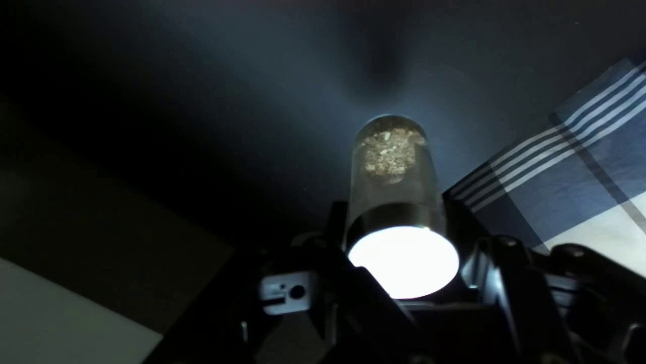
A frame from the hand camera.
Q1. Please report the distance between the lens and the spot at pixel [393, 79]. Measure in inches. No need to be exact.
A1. 10

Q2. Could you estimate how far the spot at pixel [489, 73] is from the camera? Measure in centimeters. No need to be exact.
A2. 25

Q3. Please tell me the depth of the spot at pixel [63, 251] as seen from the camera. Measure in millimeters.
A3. 232

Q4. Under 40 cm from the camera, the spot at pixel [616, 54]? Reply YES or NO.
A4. YES

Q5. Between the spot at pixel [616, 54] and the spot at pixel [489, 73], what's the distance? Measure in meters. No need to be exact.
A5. 0.08

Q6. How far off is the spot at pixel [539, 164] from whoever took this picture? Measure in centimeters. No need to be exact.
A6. 40

